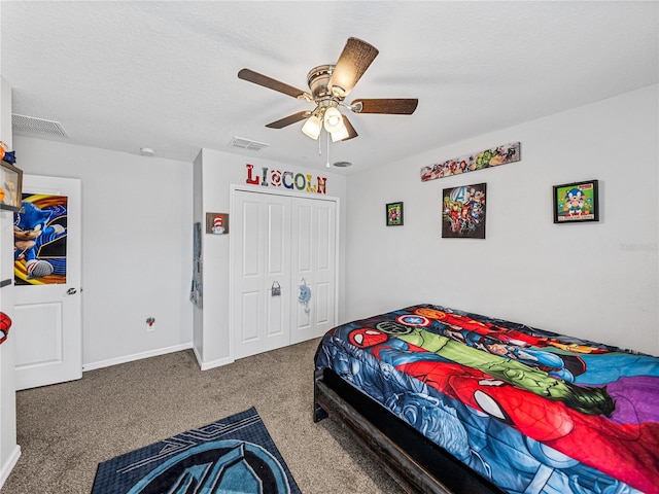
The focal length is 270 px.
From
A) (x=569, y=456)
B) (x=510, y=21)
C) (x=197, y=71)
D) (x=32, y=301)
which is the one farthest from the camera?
(x=32, y=301)

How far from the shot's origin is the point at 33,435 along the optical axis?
1.96 m

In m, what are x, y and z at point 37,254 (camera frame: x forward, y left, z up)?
(2.62, 2.83, -0.07)

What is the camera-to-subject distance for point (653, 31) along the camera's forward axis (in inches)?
50.7

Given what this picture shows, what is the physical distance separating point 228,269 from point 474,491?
9.17 ft

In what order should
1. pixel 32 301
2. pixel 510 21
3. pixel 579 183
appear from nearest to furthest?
pixel 510 21
pixel 579 183
pixel 32 301

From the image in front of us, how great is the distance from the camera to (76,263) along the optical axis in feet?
9.07

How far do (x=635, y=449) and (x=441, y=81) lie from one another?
1.93 m

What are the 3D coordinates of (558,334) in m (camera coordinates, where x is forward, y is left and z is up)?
(2.04, -1.74, -0.67)

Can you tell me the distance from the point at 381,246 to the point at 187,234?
8.27 feet

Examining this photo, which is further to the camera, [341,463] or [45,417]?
[45,417]

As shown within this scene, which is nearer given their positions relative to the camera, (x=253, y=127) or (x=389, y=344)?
(x=389, y=344)

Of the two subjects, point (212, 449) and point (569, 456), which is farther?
point (212, 449)

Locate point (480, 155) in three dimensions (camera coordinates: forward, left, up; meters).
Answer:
(2.55, -1.42, 0.86)

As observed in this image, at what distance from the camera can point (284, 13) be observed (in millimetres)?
1184

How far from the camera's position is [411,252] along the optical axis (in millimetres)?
3205

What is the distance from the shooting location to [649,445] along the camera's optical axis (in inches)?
37.0

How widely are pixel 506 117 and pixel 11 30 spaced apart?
307cm

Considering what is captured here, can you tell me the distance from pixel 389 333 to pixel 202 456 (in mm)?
1517

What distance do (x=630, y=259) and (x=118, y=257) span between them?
15.1 feet

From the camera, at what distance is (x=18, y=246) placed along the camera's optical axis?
2539 mm

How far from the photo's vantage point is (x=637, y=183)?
1.77 metres

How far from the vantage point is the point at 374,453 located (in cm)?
162
